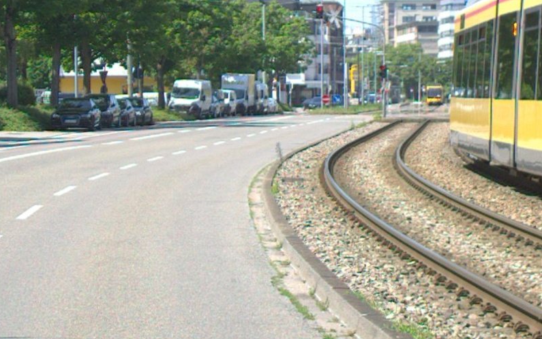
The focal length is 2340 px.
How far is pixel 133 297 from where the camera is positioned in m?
17.1

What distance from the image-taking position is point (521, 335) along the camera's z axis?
584 inches

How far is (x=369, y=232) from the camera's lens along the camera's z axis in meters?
24.9

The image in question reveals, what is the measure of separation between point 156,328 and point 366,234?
388 inches

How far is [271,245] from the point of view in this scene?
2287 cm

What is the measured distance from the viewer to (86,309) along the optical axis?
53.0ft

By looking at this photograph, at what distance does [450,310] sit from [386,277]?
2.11 meters

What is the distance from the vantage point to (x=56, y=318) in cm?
1557

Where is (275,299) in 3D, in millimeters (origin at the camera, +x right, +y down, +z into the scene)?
(34, 953, 17343)

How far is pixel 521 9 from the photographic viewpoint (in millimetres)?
36652

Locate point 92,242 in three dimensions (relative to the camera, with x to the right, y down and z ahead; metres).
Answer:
(-1.76, 0.72, 23.03)

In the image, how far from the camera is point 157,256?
2110 cm

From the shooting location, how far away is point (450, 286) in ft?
59.7

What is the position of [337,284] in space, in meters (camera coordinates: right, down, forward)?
(0.50, 0.86, 17.68)

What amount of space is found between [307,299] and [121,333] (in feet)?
9.65
